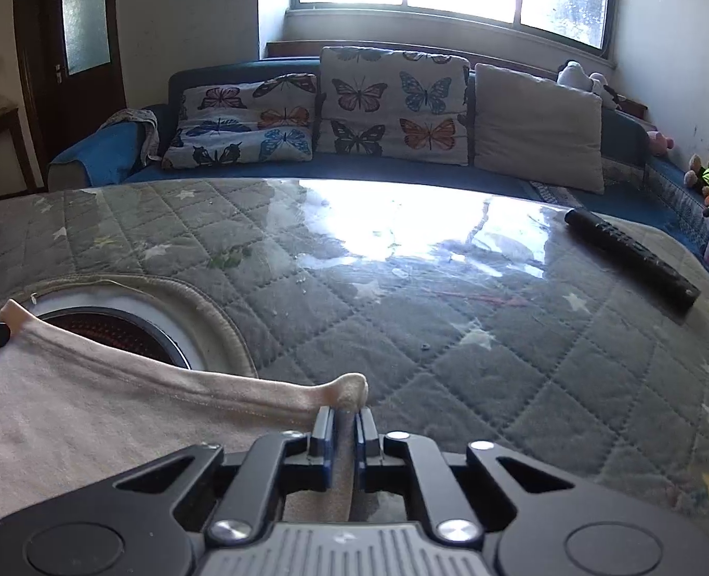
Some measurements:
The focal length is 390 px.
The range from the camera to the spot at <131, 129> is 130 cm.
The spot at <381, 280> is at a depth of 27 cm.
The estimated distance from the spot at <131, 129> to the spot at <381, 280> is 153 cm.
